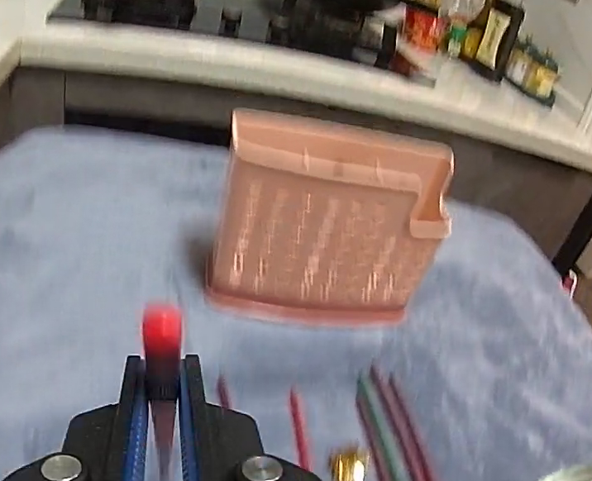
Q1. What's the 3D distance the surface at (454,137) to the surface at (72,269) in inches?
A1. 30.9 in

Q2. What's the range from the camera to the surface at (377,106) in inches?
A2. 34.3 in

Q3. Please determine how far apart the surface at (107,354) and the surface at (377,106) are. Measure in inches.
A3. 26.7 in

Q4. I'd like to know which is nearer the camera: the surface at (72,269) or the surface at (459,228).
A4. The surface at (72,269)

Q5. For this image, is the surface at (414,100) less than 20 in away from the camera? Reply YES or NO.
A5. NO

Q6. Is it the case that the surface at (107,354) lies farther from the camera than the surface at (454,137)? Reply YES or NO.
A6. NO

Q7. What's the range from the camera to the surface at (364,132) in inches?
A7. 35.8 in

Q8. Find the distance between the surface at (414,100) and the surface at (364,132). Measure in inches.
A8. 4.4 in

